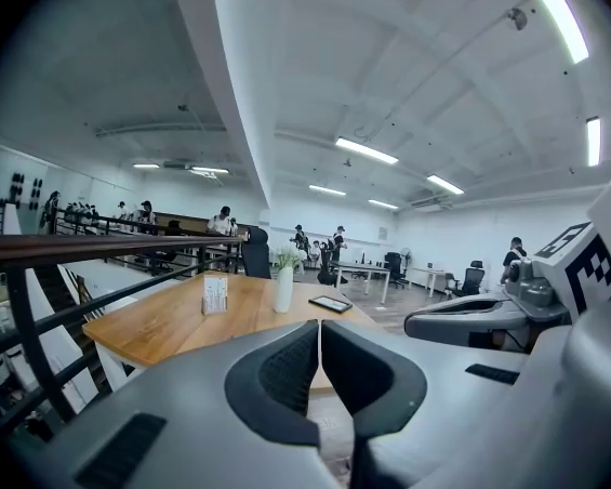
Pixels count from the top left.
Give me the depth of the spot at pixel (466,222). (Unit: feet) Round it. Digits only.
12

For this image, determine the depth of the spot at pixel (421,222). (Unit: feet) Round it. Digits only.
18

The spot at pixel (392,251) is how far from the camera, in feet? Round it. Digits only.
19

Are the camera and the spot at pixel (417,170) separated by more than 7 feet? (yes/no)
Yes

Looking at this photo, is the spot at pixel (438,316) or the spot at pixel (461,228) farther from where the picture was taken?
spot at pixel (461,228)

